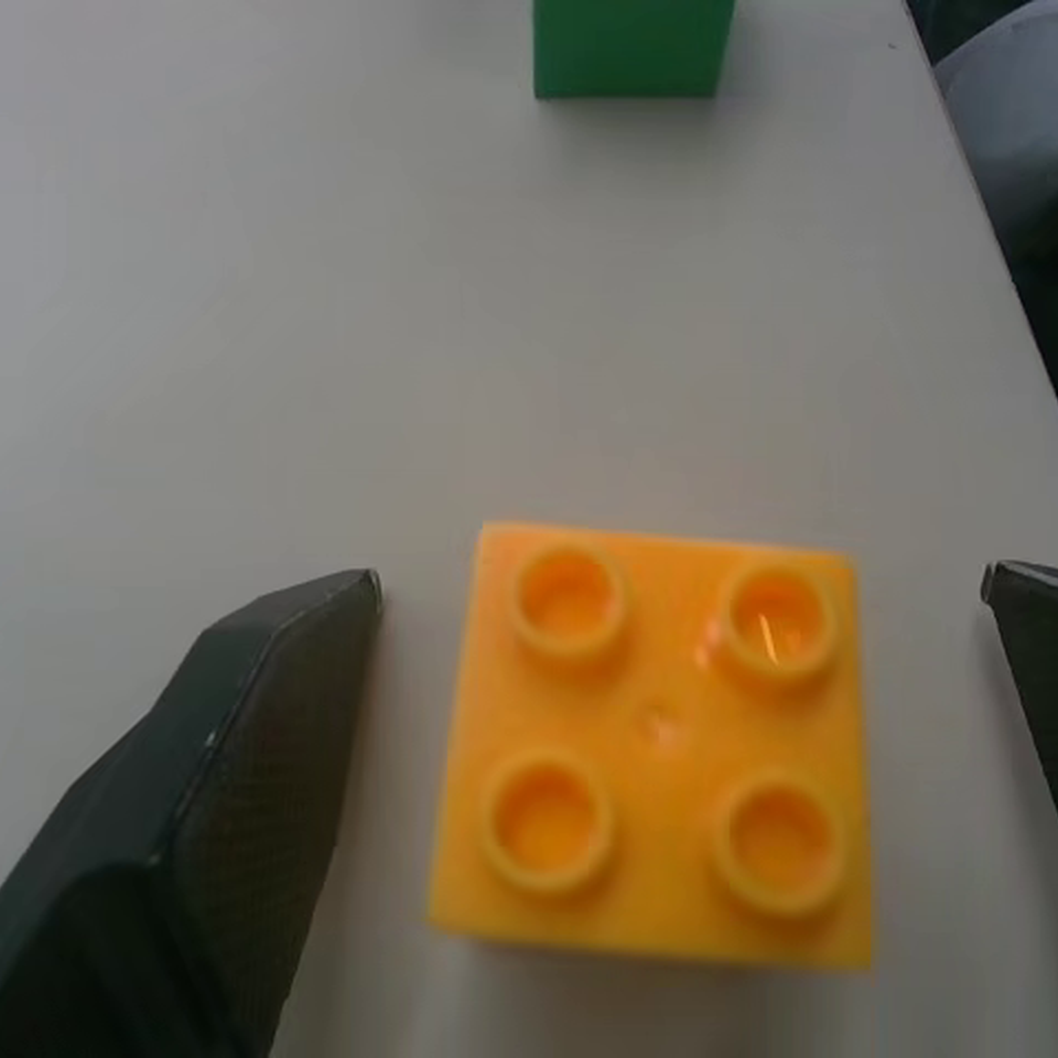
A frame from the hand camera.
Query: How broad is the yellow-orange cube?
A) 0.012 metres B) 0.034 metres C) 0.007 metres D) 0.020 metres
Result: B
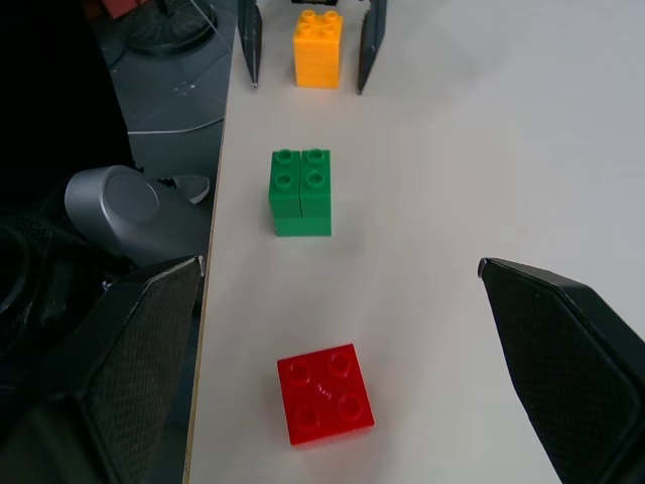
Query: How broad is the red cube @ (x=325, y=391)?
A) 0.019 metres B) 0.030 metres
Result: B
